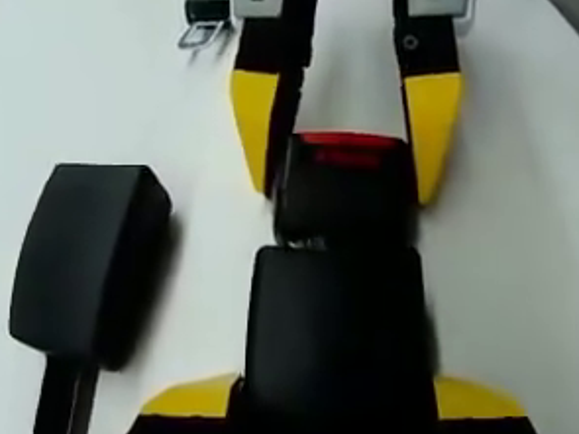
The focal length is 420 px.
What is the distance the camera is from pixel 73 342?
120mm

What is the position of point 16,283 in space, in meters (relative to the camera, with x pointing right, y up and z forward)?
(-0.100, -0.026, 0.128)

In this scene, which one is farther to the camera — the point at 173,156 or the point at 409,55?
the point at 173,156

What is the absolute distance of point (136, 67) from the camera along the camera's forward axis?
0.765 feet

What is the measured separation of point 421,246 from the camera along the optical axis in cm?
14.9

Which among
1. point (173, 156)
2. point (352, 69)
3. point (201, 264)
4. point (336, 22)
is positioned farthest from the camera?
point (336, 22)

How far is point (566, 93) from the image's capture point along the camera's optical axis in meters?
0.190

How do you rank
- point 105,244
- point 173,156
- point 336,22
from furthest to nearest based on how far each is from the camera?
point 336,22
point 173,156
point 105,244

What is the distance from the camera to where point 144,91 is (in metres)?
0.218

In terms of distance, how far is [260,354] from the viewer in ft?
0.340

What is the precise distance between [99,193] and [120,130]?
0.073 meters

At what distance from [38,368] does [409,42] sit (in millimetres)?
188

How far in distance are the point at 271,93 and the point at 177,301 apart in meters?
0.085

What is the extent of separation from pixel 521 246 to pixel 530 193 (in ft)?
0.094

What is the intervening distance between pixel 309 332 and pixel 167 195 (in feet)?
0.273

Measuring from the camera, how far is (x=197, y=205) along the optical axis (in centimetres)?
17.0

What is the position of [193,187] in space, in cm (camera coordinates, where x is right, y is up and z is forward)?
(-4.1, 1.2, 17.5)

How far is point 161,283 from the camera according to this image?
0.150 meters

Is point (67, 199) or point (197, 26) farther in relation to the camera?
point (197, 26)

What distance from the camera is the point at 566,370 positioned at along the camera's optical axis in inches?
4.48

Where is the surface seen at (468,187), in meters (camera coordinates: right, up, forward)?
(0.074, 0.011, 0.161)

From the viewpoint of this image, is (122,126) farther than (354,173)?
Yes

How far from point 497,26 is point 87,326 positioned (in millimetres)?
283
